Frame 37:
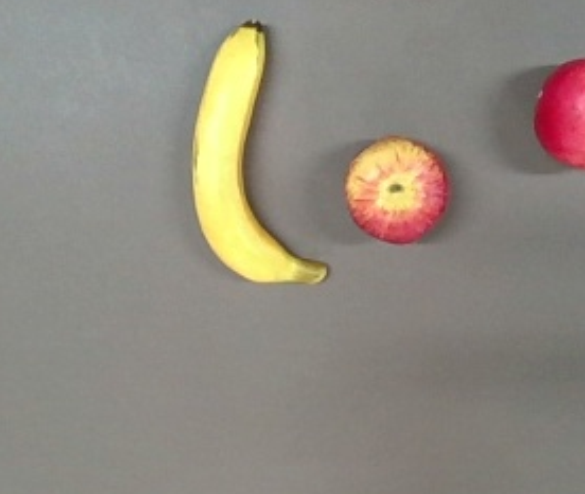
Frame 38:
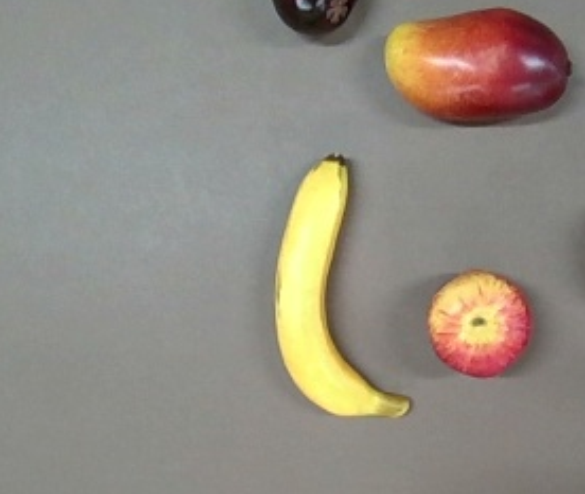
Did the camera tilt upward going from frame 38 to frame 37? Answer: no
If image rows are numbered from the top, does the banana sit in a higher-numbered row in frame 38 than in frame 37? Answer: yes
